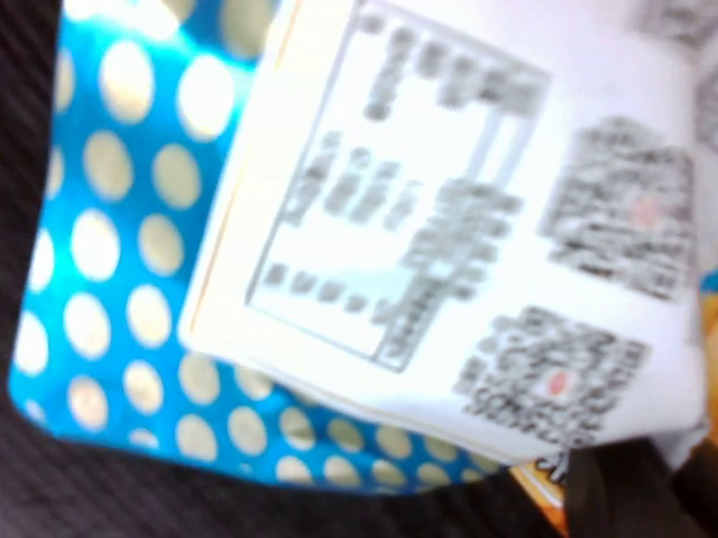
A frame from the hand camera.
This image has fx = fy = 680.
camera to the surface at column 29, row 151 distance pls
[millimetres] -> It's 132 millimetres away.
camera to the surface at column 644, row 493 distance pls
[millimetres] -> It's 88 millimetres away.
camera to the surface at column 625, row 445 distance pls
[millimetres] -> It's 99 millimetres away.
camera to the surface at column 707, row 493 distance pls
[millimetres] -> It's 94 millimetres away.
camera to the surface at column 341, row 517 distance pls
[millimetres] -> It's 146 millimetres away.
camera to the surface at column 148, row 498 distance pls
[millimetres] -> It's 137 millimetres away.
